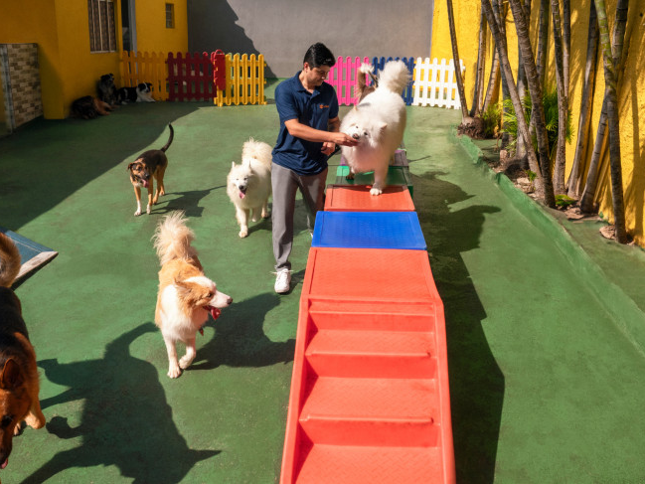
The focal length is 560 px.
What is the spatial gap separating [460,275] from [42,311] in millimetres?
4137

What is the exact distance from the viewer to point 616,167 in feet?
19.5

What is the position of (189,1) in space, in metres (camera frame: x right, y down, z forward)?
(-5.04, -9.10, 20.98)

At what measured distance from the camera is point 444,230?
23.4ft

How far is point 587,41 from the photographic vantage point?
7.13 meters

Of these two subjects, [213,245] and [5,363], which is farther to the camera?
[213,245]

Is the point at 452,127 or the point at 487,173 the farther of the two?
the point at 452,127

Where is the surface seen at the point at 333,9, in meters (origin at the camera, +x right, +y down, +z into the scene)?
(0.41, -8.84, 21.18)

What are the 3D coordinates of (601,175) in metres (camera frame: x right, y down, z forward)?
(3.39, -0.81, 6.82)

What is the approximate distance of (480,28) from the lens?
12.1 m

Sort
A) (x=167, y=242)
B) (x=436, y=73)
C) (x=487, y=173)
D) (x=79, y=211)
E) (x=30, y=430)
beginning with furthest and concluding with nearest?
(x=436, y=73)
(x=487, y=173)
(x=79, y=211)
(x=167, y=242)
(x=30, y=430)

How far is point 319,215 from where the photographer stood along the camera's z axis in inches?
222

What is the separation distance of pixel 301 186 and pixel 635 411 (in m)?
3.46

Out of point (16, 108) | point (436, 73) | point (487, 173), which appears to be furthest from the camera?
point (436, 73)

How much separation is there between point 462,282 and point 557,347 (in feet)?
4.23

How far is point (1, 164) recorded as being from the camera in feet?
31.9

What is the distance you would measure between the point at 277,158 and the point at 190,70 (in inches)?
495

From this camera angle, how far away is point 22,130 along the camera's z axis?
12.3 meters

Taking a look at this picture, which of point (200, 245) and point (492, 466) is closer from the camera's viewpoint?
point (492, 466)

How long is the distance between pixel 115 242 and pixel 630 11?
6460 millimetres

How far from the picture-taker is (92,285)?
568 cm

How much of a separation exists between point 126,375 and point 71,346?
705 millimetres

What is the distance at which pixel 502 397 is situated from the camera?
13.1ft
